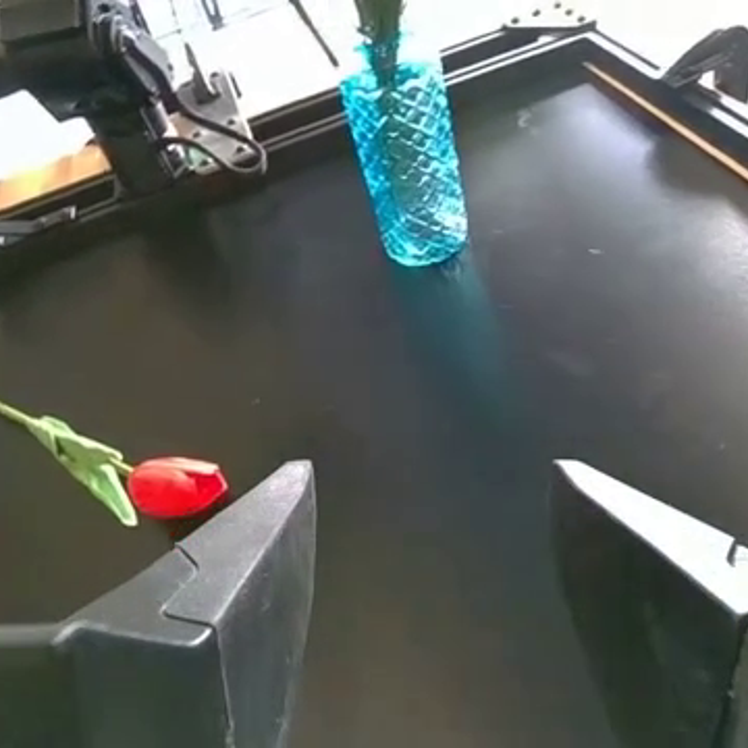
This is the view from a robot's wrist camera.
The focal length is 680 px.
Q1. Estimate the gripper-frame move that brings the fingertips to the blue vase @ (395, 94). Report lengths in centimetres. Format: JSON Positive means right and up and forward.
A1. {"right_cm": -0.5, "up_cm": 6.9, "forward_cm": 28.7}

